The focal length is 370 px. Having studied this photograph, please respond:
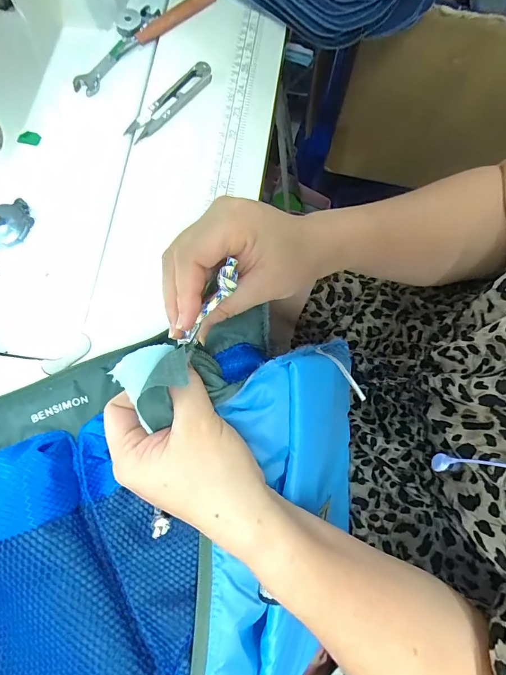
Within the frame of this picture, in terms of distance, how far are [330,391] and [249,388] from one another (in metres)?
0.094

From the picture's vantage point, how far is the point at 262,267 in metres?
0.220

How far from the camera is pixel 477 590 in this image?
29.4 cm

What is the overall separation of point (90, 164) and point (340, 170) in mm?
426

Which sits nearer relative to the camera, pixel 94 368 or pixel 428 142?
pixel 94 368

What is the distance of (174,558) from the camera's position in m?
0.247

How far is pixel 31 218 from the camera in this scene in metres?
0.320

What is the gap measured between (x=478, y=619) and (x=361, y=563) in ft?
0.291

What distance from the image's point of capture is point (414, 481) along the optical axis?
1.092 ft

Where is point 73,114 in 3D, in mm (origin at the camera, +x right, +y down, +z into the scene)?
(-169, -211, 355)

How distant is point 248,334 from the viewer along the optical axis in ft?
0.964

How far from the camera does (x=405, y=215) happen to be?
28.2cm

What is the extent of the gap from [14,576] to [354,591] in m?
0.205

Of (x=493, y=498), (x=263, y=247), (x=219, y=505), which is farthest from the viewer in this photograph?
(x=493, y=498)

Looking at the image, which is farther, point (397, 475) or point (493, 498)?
point (397, 475)

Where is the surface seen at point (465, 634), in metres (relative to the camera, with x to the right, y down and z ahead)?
(0.127, 0.177, 0.223)

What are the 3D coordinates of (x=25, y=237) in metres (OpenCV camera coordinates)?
(-0.193, -0.085, 0.317)

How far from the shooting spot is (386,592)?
217 millimetres

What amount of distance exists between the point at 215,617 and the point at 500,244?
339 mm

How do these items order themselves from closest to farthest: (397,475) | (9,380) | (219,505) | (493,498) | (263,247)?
(219,505), (263,247), (493,498), (9,380), (397,475)

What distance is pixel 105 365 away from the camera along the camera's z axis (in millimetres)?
269

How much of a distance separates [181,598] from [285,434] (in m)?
0.124
